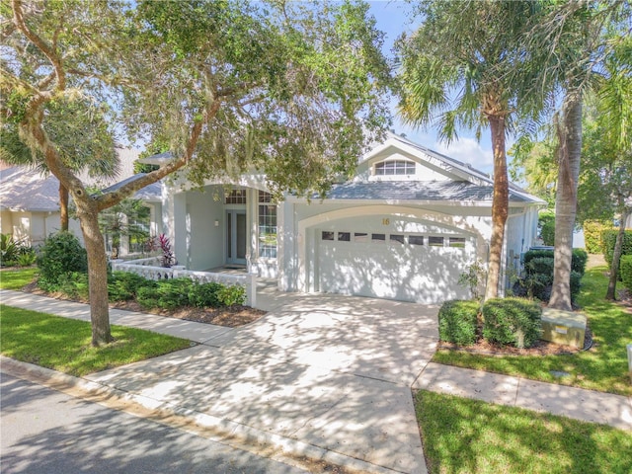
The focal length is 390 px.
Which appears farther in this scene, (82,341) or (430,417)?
(82,341)

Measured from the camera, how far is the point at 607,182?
10.9m

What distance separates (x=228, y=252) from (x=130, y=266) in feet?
16.8

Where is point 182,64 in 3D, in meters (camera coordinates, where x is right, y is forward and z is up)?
(-2.52, 7.30, 3.24)

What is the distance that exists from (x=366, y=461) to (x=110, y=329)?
6244mm

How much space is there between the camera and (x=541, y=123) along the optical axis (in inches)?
292

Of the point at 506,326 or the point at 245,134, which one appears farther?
the point at 245,134

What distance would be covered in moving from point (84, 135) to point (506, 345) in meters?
11.4

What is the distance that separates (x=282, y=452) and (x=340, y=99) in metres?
5.86

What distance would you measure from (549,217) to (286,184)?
2445 cm

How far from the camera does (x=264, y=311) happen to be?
10.3 m

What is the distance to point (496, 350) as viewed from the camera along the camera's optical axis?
7.42 metres

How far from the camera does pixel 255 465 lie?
4.37 m

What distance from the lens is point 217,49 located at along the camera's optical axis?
7102 millimetres

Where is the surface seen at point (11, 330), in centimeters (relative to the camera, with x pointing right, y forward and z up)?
(-684, 871, -210)

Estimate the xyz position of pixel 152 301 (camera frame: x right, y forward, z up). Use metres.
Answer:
(-4.38, 10.41, -1.74)

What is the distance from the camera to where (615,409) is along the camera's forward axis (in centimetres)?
528

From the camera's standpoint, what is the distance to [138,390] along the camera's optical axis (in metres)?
6.05

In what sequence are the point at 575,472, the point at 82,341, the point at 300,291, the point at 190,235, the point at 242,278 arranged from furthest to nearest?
the point at 190,235 > the point at 300,291 > the point at 242,278 > the point at 82,341 > the point at 575,472

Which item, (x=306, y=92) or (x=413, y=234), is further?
(x=413, y=234)

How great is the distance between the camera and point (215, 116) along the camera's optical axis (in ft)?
29.6

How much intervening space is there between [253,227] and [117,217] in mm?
5502

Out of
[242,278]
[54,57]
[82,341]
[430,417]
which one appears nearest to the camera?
[430,417]
